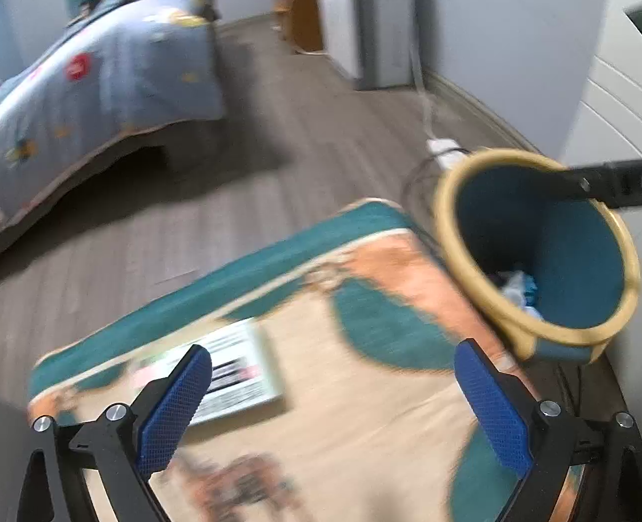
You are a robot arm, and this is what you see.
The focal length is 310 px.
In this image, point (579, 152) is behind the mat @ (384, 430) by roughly sixteen centimetres.
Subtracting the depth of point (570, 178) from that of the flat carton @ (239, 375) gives ten centimetres.
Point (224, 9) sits two hundred fifteen centimetres from the camera.
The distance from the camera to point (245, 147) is eighty-six centimetres.
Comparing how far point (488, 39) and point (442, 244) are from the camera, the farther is point (488, 39).
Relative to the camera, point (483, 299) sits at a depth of twenty-two centimetres.
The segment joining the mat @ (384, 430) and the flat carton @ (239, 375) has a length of twelve centimetres.
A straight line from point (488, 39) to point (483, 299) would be eighty-one centimetres long.
